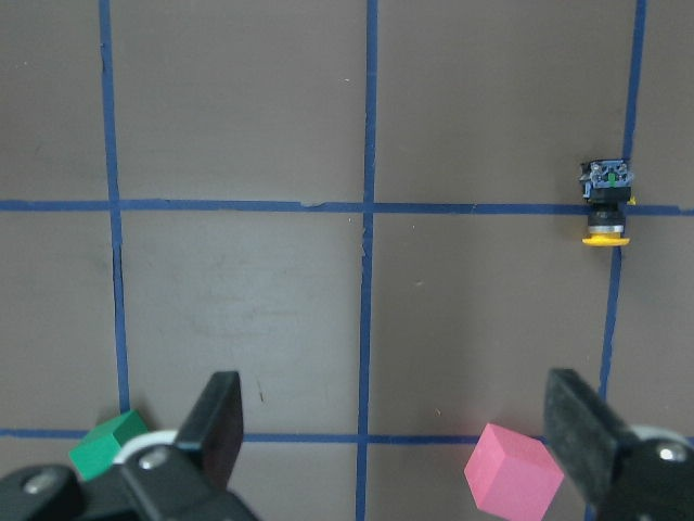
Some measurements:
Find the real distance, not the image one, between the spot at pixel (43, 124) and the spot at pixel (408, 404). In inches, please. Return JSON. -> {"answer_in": 17.3}
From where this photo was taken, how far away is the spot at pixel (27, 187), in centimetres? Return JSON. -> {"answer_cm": 47.7}
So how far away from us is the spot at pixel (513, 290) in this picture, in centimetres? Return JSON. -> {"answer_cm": 49.4}
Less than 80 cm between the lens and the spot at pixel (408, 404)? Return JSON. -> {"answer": true}
